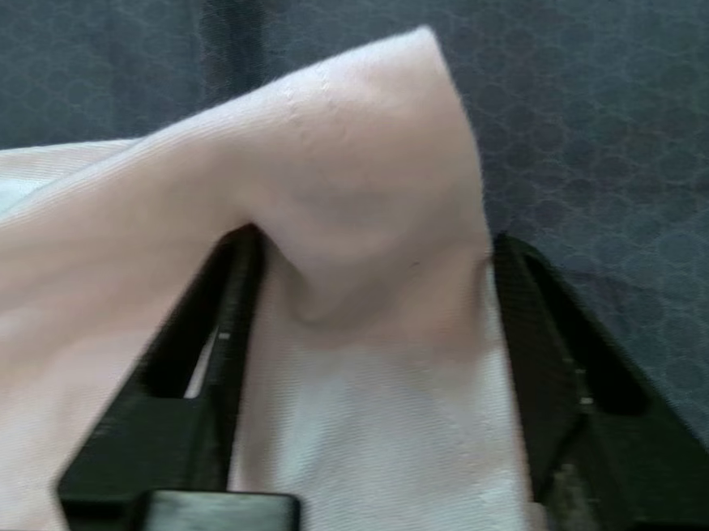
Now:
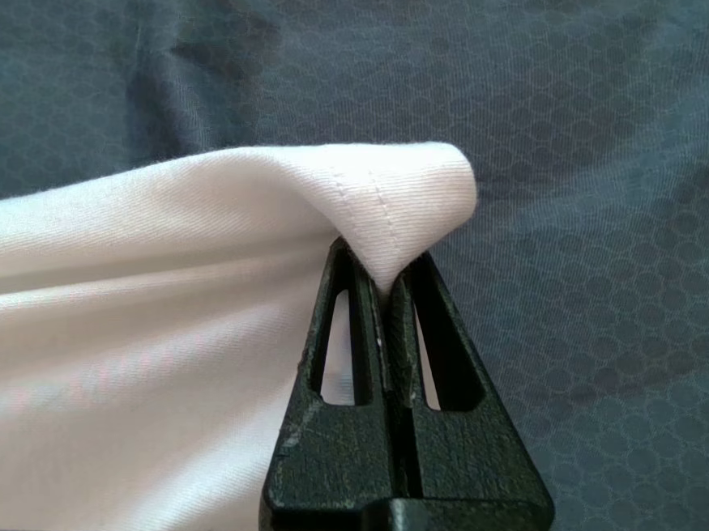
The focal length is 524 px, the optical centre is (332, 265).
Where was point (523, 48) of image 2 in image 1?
out of view
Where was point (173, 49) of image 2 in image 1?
out of view
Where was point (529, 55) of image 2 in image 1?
out of view
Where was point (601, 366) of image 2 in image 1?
out of view
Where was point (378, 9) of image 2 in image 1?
out of view
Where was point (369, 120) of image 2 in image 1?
out of view
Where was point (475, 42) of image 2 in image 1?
out of view
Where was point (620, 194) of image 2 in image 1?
out of view
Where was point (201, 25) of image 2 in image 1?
out of view
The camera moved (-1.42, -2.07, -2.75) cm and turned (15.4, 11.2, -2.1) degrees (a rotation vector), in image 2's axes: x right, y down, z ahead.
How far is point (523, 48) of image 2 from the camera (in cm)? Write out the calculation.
Match in image 1: out of view, so can't triangulate
Estimated depth ≈ 17.3 cm
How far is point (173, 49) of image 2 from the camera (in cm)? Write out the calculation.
Match in image 1: out of view, so can't triangulate
Estimated depth ≈ 17.5 cm
